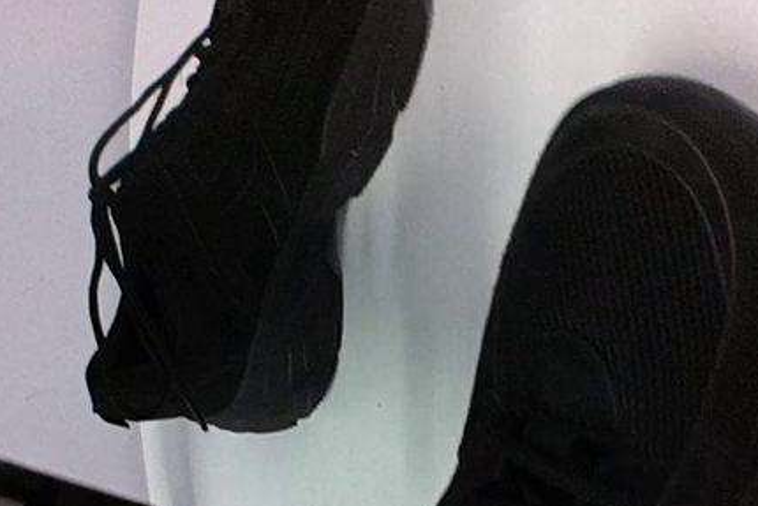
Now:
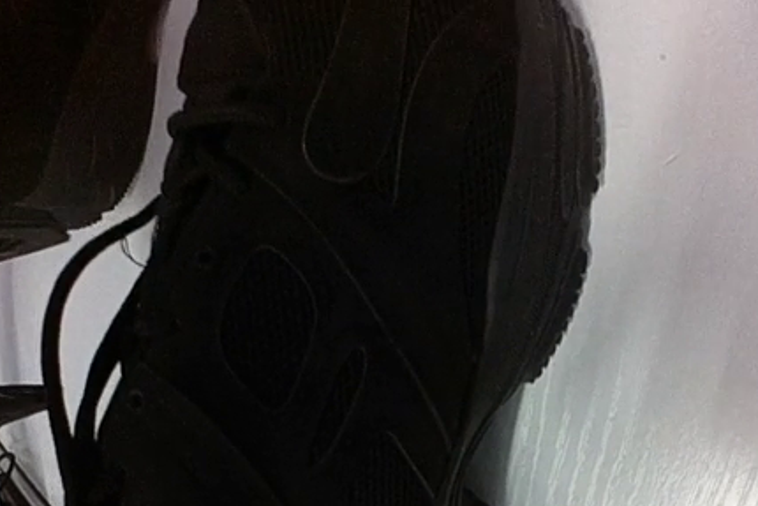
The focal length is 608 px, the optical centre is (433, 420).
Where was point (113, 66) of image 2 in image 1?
[301, 284]
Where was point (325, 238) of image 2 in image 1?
out of view
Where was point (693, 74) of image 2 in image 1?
out of view
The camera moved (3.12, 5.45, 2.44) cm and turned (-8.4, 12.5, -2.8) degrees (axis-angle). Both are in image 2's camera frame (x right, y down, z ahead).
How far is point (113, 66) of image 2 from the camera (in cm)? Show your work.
Same point in image 1: (301, 284)
Lens distortion: too large to triangulate
Estimated depth: about 21.4 cm
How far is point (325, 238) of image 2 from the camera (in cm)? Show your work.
Same point in image 1: out of view, so can't triangulate
Estimated depth: about 10.6 cm
